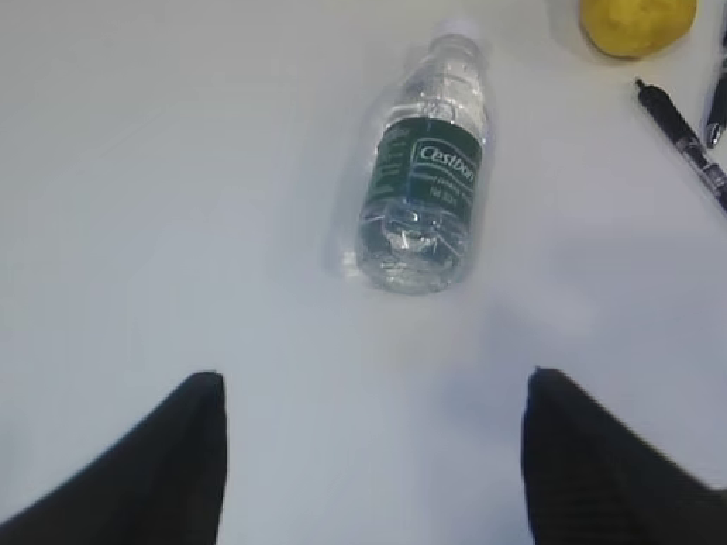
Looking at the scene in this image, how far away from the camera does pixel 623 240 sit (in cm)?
41.0

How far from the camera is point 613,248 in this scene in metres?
0.408

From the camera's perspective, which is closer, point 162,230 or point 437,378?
point 437,378

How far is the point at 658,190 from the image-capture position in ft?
1.386

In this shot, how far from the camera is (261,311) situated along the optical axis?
40.0 centimetres

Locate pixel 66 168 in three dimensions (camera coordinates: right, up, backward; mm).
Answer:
(-190, 67, -442)

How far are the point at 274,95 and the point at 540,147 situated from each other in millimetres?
179

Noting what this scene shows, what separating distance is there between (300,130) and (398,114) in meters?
0.081

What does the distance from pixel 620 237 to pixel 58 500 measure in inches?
15.02

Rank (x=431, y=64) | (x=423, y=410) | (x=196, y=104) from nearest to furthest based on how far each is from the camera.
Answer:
(x=423, y=410) < (x=431, y=64) < (x=196, y=104)

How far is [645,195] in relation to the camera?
1.382 feet

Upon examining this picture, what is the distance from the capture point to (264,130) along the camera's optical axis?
1.476ft

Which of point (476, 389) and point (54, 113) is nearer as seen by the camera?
point (476, 389)

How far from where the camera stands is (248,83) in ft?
1.528

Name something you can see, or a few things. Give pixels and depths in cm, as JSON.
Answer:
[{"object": "bottle", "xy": [424, 185], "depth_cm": 36.3}]

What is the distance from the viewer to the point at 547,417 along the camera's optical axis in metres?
0.104

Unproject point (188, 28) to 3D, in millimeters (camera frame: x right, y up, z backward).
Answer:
(-125, 174, -487)

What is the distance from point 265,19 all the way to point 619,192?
10.65 inches
